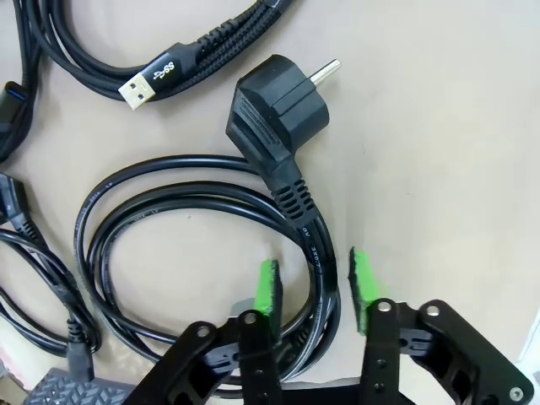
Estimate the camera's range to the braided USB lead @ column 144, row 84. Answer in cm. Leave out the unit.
11.5
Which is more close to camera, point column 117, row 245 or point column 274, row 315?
point column 274, row 315
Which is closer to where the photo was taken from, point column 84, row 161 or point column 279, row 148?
point column 279, row 148
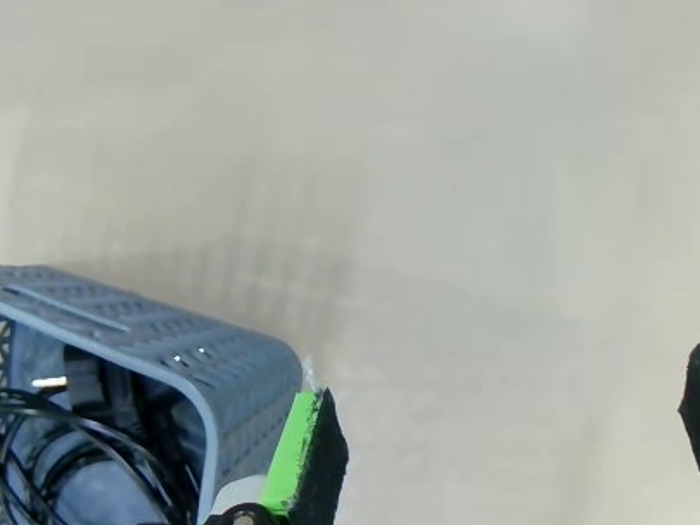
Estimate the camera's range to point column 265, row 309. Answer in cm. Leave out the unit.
33.8
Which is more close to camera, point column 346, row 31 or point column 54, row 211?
point column 346, row 31
